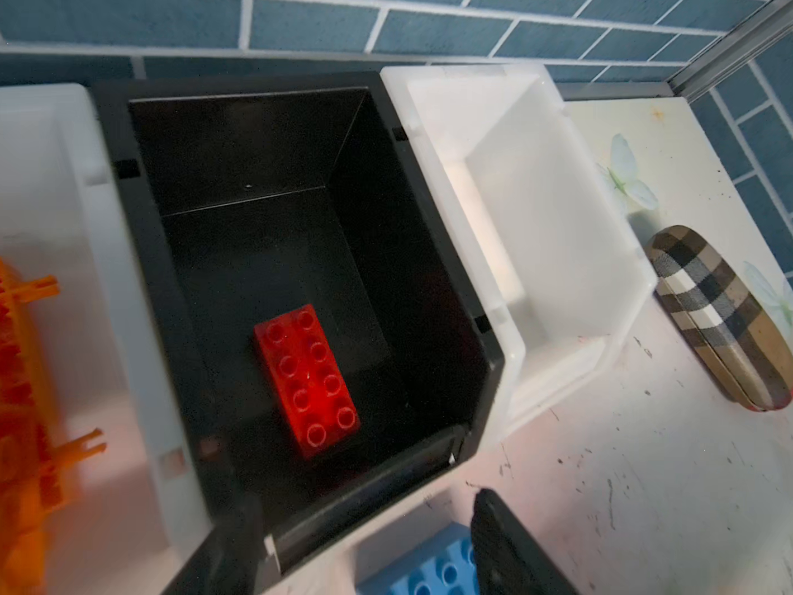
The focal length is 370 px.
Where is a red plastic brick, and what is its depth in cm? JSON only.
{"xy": [294, 346], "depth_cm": 18.5}
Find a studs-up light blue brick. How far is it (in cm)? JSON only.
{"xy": [436, 568], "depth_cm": 17.9}
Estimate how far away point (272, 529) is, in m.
0.138
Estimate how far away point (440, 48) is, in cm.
30.1
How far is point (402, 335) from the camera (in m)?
0.205
